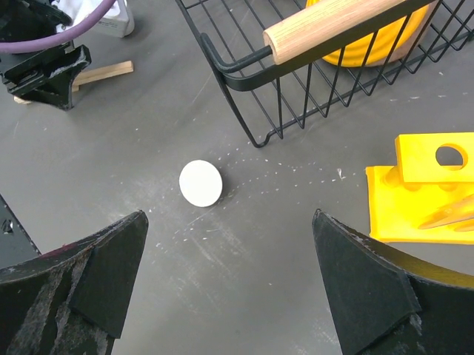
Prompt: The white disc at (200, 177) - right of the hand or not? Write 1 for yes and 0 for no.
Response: 0

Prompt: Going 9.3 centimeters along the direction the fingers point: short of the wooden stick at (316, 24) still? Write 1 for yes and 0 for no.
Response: 0

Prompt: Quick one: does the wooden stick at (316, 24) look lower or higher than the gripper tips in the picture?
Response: higher

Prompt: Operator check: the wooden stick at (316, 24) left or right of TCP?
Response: right

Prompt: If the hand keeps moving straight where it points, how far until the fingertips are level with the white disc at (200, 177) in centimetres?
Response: 13.0 centimeters

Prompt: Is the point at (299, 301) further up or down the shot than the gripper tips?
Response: down

